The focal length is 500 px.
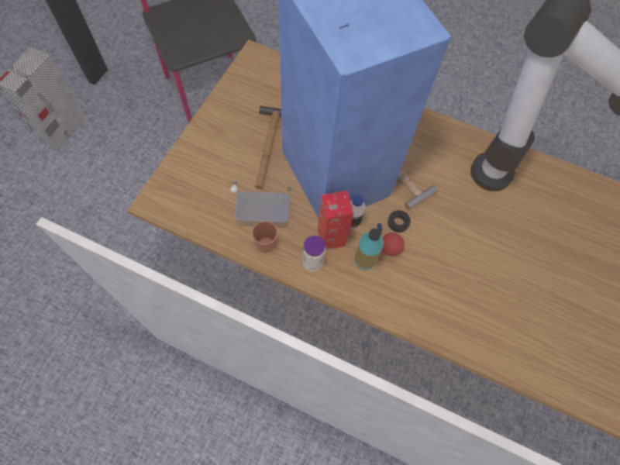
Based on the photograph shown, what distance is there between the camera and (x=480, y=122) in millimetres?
2748

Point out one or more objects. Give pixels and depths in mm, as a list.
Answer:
- box [335, 219]: 1255 mm
- hammer [268, 142]: 1547 mm
- bottle [357, 211]: 1364 mm

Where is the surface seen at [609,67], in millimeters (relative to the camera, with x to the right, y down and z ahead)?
(686, -379, 1135)

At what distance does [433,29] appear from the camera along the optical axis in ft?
3.141

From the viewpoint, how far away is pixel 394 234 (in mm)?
1394

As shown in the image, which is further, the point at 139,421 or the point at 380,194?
the point at 139,421

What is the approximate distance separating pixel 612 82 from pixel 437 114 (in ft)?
1.835

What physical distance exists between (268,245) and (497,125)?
191.1 centimetres

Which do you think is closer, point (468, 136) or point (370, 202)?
point (370, 202)

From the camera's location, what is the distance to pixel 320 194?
1.346 meters

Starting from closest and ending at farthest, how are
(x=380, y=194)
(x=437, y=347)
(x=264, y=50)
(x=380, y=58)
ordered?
(x=380, y=58) → (x=437, y=347) → (x=380, y=194) → (x=264, y=50)

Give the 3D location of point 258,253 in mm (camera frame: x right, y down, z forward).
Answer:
(-147, 61, 1417)

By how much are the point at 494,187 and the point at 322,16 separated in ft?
2.670

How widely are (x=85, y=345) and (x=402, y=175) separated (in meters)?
1.563

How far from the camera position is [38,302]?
2.230 meters

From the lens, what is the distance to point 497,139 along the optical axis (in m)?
1.398

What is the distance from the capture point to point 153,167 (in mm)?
2548

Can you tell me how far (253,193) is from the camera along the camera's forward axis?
1461 millimetres
